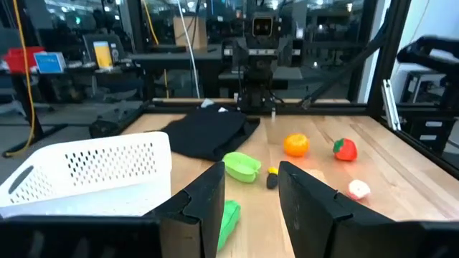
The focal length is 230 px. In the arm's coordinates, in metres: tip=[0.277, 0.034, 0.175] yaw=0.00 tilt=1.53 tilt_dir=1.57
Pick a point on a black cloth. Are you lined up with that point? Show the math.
Black cloth: pixel (208, 135)
Spot straight below the gripper: below the image
Gap right in the image ≈ -0.068 m
Gap up in the image ≈ 0.412 m
Image right, in the arm's axes = (cos(yaw), sin(yaw)) = (cos(0.00), sin(0.00)) = (1.000, 0.000)
Image up, in the arm's axes = (-sin(yaw), cos(yaw)) = (0.000, 1.000)
Move = gap right * image right + gap up * image up = -0.068 * (1.000, 0.000) + 0.412 * (0.000, 1.000) = (-0.068, 0.412) m
Target = tip + move = (0.277, 0.034) + (-0.068, 0.412) = (0.209, 0.446) m
Distance to move = sqrt((-0.068)^2 + 0.412^2) = 0.418 m
Lined up (within 0.02 m)? 0.418 >= 0.02, so no
